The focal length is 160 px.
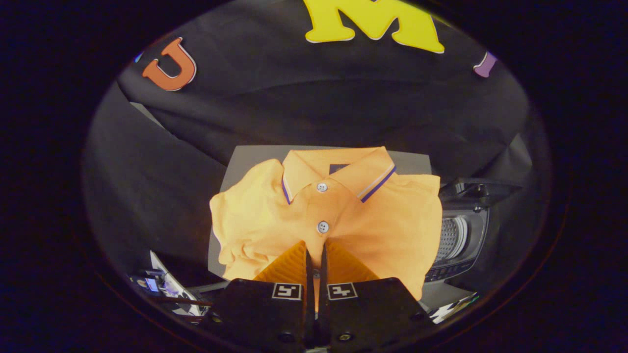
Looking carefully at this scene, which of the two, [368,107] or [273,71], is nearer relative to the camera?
[273,71]

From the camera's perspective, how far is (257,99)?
510 mm

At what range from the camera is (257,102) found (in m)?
0.52

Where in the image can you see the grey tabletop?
(245, 159)

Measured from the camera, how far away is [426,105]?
477mm

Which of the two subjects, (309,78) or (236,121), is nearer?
(309,78)

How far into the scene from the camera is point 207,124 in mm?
639

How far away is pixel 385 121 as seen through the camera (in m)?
0.64

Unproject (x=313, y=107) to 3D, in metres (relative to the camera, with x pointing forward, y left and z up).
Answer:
(0.574, 0.019, 0.328)

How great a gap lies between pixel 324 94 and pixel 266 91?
0.21 m

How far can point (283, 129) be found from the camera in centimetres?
74.4

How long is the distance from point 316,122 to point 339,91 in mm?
234

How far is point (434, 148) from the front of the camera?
77.7 cm

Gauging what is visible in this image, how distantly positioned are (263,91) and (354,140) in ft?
1.84

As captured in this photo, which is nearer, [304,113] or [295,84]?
[295,84]

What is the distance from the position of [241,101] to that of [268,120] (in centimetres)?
18.1

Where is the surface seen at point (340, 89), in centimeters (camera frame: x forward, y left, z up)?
(46.3, -7.7, 35.8)

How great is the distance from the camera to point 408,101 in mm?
481

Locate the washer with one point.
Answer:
[458,240]

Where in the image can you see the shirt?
(343,215)
